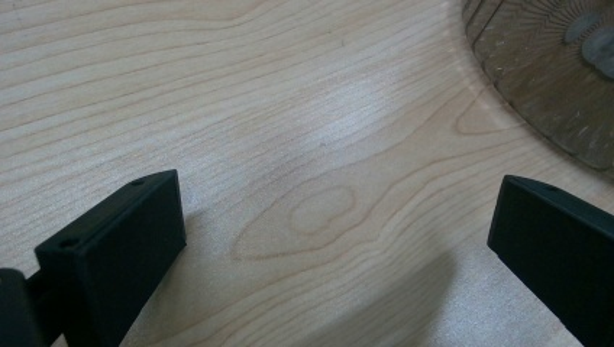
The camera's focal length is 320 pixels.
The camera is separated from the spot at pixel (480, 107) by 13.2 centimetres.
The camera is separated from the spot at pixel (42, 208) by 9.4 centimetres.
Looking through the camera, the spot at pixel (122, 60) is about 12.0 centimetres away.
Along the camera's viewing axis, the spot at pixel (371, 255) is 9.9 centimetres out.
